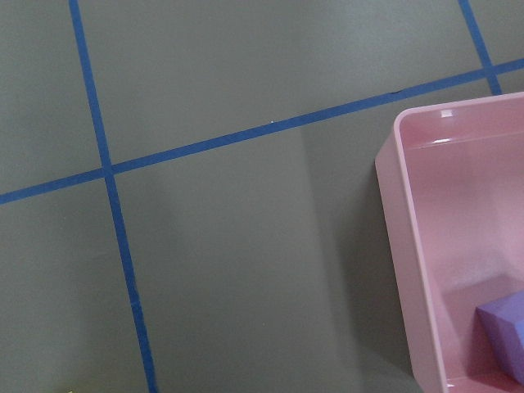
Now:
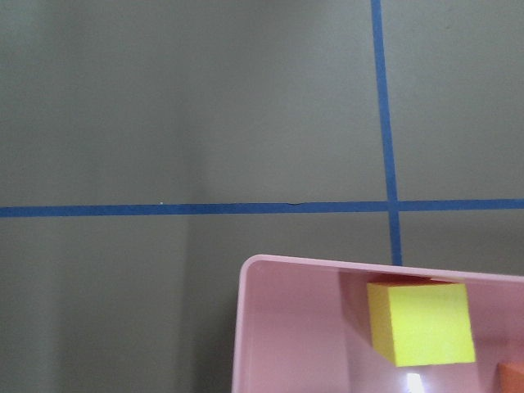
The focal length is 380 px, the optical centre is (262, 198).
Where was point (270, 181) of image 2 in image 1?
[368, 77]
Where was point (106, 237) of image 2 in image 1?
[230, 165]
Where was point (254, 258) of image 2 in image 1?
[404, 113]
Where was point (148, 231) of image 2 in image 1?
[267, 149]
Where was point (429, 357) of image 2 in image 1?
out of view
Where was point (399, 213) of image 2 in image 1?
[497, 76]
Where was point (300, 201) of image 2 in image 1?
[400, 89]
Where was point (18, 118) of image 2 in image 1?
[120, 78]
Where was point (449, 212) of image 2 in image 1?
out of view
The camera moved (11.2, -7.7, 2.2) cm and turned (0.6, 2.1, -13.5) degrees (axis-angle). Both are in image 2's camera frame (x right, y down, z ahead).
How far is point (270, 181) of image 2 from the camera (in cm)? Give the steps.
In image 1: (368, 77)
Lens distortion: small
Without the rotation = (368, 77) rotated by (-0.6, -2.1, 13.5) degrees = (377, 109)
Shift in x = 377 - 270 = 107 px
Pixels from centre = 377 - 262 = 115 px
Depth = (focal length * move right - pixels from centre * move ahead) / shift = (380 * 11.2 - 115 * 2.2) / 107 = (4256 - 253) / 107 = 4003 / 107 = 37.4 cm
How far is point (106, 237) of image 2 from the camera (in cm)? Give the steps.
In image 1: (230, 165)
Lens distortion: small
Without the rotation = (230, 165) rotated by (-0.6, -2.1, 13.5) degrees = (224, 161)
Shift in x = 224 - 106 = 118 px
Pixels from centre = 224 - 262 = -38 px
Depth = (focal length * move right - pixels from centre * move ahead) / shift = (380 * 11.2 - (-38) * 2.2) / 118 = (4256 - (-83.6)) / 118 = 4339.6 / 118 = 36.8 cm
